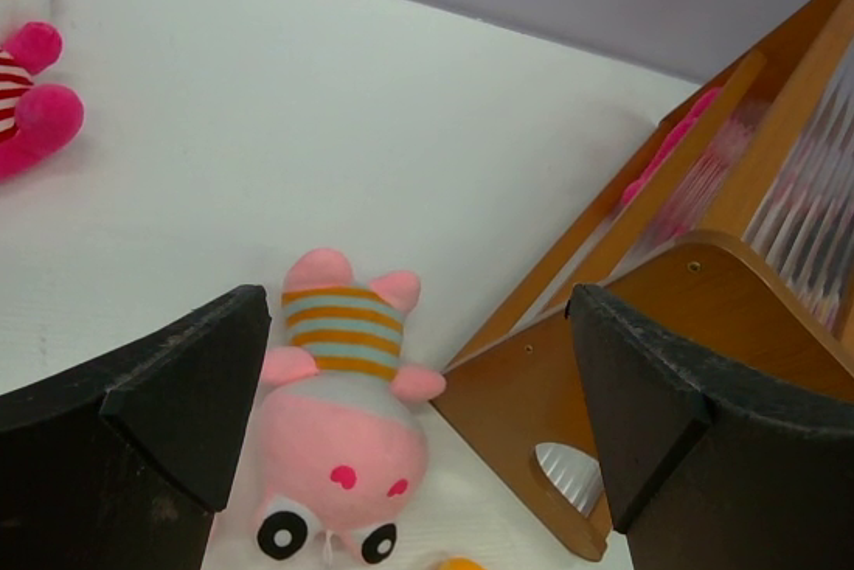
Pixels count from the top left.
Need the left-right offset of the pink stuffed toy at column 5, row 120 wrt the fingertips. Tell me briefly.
I'd say 0.277 metres to the left.

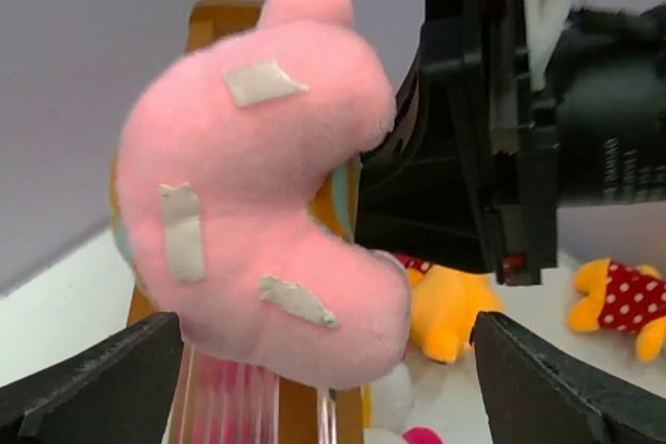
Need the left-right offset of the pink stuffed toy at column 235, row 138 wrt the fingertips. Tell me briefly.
I'd say 0.020 metres to the left.

